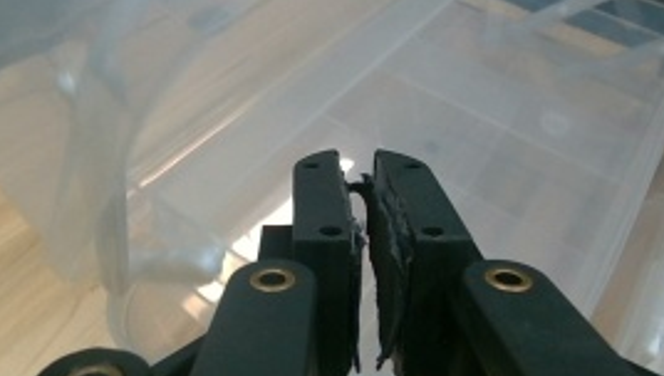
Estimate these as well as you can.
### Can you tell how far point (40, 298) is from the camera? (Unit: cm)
31.9

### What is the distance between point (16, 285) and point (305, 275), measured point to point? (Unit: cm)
31.6

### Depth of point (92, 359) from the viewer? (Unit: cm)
6.2

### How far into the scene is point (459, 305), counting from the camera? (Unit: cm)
7.9

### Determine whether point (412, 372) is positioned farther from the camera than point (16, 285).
no

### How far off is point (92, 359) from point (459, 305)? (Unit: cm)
5.0

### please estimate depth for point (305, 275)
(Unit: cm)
7.8

